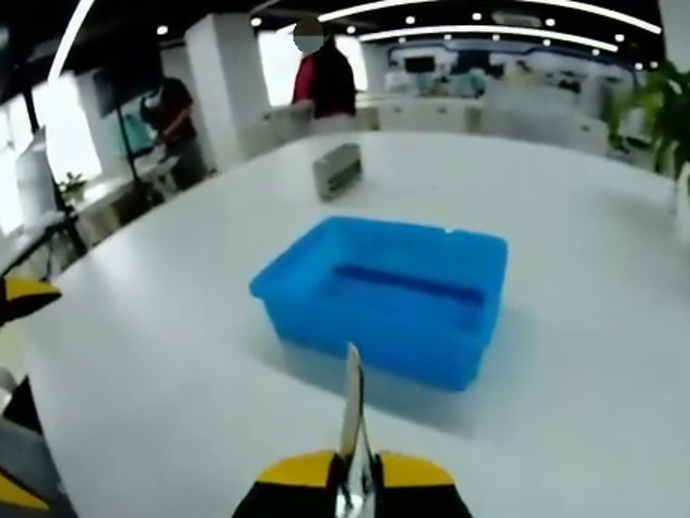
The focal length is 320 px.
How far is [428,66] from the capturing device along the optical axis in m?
4.354

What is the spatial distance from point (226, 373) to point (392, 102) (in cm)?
275.4

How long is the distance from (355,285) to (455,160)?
484 mm

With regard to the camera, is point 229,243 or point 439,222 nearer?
point 439,222

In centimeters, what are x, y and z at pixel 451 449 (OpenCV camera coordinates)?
(6.1, 10.8, 15.0)

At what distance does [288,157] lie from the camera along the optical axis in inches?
35.05

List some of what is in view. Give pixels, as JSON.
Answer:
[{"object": "tweezers", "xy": [352, 403]}]

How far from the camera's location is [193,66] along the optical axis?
3182 millimetres

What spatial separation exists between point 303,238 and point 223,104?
3.850m

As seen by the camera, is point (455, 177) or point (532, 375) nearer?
point (532, 375)

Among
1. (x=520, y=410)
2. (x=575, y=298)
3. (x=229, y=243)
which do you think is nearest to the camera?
(x=520, y=410)

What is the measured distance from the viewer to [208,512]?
0.128m

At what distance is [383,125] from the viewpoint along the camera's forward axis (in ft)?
8.714

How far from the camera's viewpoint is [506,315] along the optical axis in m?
0.236

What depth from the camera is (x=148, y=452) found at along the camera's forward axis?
16.3 centimetres

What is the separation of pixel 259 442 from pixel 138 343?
192mm

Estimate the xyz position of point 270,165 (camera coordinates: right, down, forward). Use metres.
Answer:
(-0.207, -0.263, 0.840)

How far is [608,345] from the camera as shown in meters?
0.184
